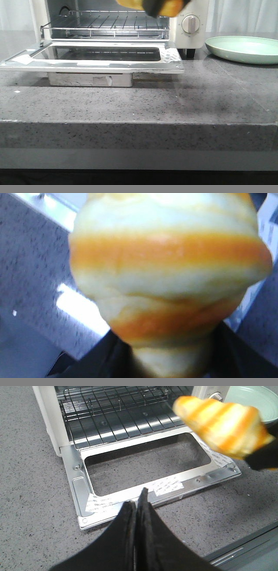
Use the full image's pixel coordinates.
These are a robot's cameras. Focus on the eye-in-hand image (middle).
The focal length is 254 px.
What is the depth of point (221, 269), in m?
0.08
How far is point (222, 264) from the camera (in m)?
0.08
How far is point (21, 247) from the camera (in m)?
0.26
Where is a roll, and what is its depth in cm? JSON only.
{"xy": [170, 262], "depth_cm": 7.9}
